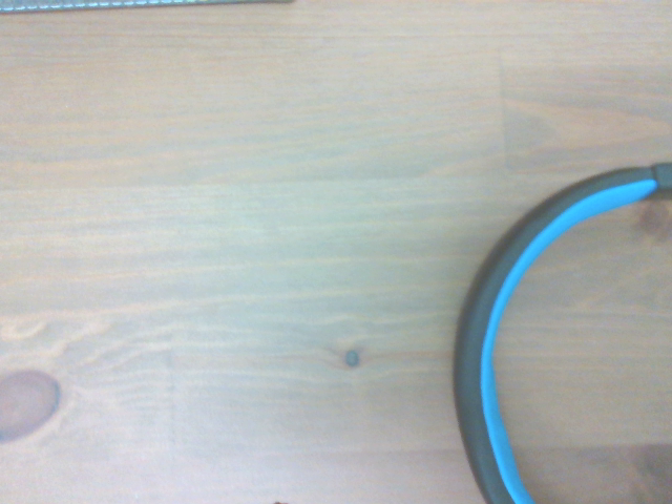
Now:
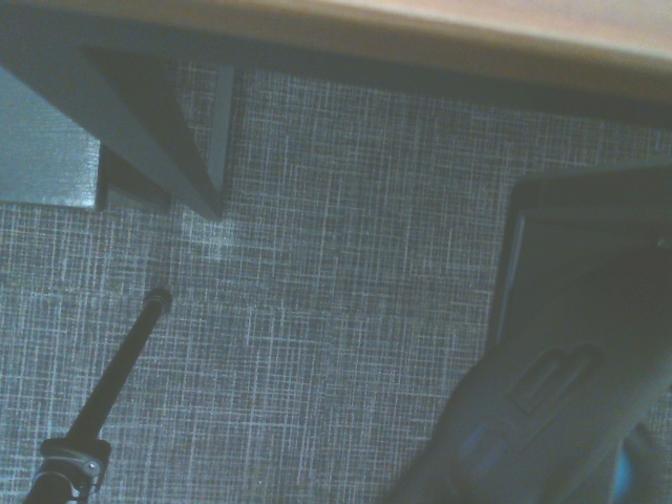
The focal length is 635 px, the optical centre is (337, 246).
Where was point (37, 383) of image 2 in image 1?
out of view
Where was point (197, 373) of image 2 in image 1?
out of view
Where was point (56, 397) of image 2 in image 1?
out of view
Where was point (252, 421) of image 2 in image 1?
out of view
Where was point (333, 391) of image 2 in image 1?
out of view
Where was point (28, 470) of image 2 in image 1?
out of view
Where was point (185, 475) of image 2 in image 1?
out of view
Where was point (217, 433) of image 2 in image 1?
out of view
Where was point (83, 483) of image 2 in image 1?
out of view
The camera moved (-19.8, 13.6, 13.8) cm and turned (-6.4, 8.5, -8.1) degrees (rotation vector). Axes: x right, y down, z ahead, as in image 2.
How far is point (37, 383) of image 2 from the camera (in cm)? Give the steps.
Match in image 1: out of view, so can't triangulate
Estimated depth ~ 80.0 cm
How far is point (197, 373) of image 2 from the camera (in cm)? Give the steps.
Match in image 1: out of view, so can't triangulate
Estimated depth ~ 82.1 cm
